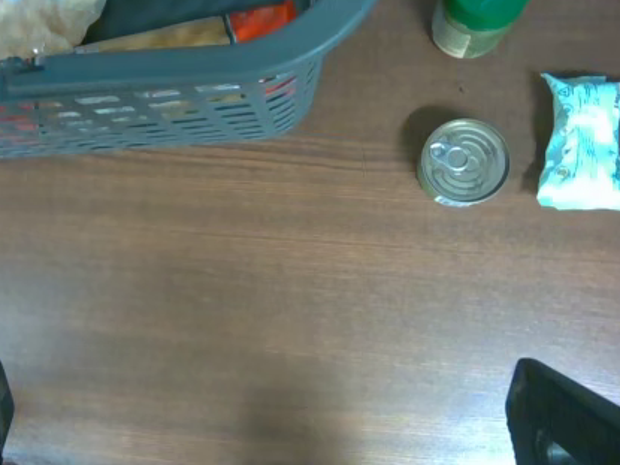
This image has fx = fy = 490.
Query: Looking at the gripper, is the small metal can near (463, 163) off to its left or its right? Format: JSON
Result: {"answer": "right"}
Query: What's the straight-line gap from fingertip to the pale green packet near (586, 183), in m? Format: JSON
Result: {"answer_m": 0.429}
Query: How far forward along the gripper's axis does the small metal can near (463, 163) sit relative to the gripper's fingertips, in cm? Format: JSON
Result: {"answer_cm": 33.6}
